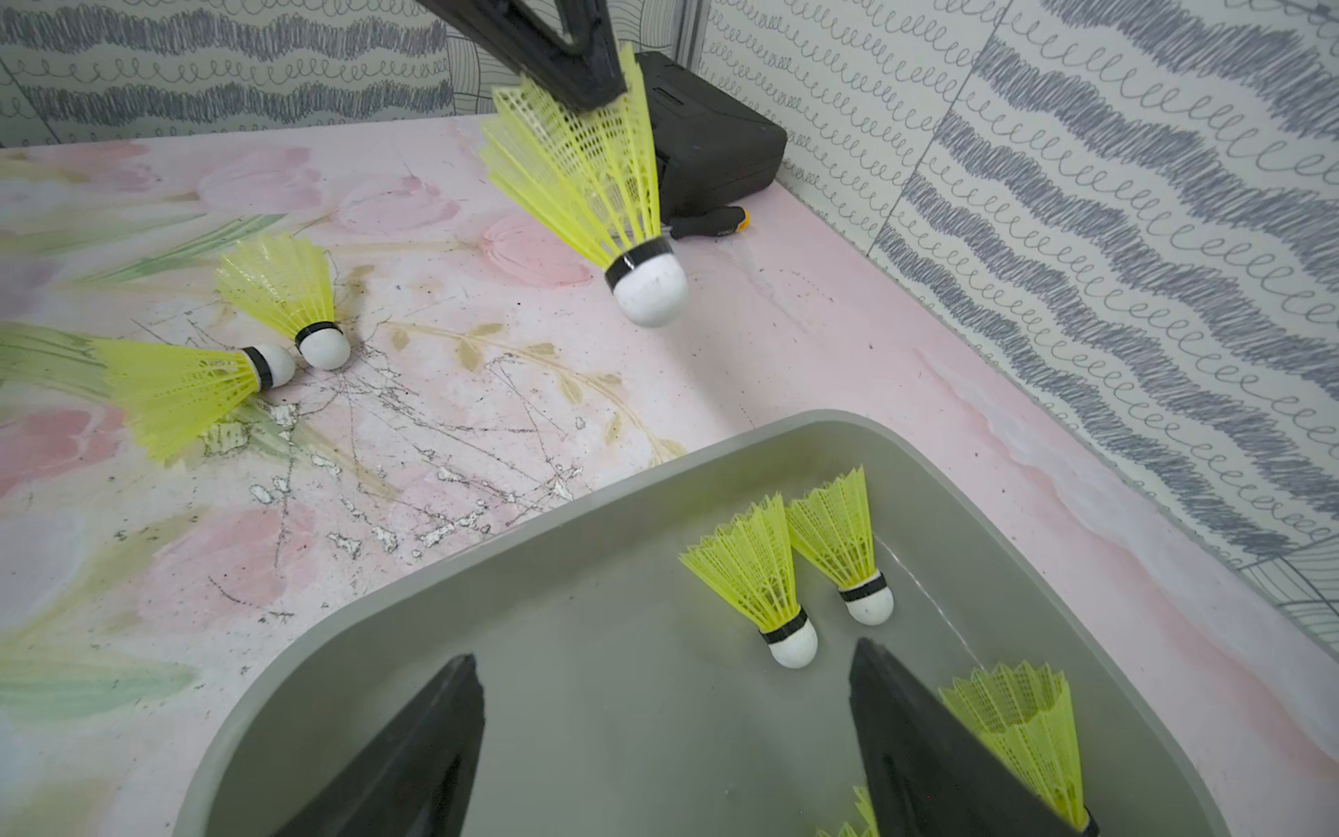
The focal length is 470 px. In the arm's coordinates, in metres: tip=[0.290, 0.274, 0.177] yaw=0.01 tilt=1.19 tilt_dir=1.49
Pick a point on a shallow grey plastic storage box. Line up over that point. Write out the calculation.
Shallow grey plastic storage box: at (653, 730)
Where the gripper would land: (592, 769)
Error right in the image ≈ 0.028 m
Error up in the image ≈ 0.015 m
Image right, in the arm's axes = (cos(yaw), sin(yaw)) = (cos(0.01), sin(0.01)) = (1.000, 0.010)
Image up, in the arm's axes = (-sin(yaw), cos(yaw)) = (-0.010, 1.000)
Move = error right * image right + error up * image up = 0.028 * (1.000, 0.010) + 0.015 * (-0.010, 1.000) = (0.028, 0.015) m
Target = tip + move = (0.290, 0.274) + (0.028, 0.015) = (0.318, 0.289) m
Length of the move = sqrt(0.028^2 + 0.015^2) = 0.032 m
Already lined up (within 0.02 m)? 0.032 >= 0.02, so no
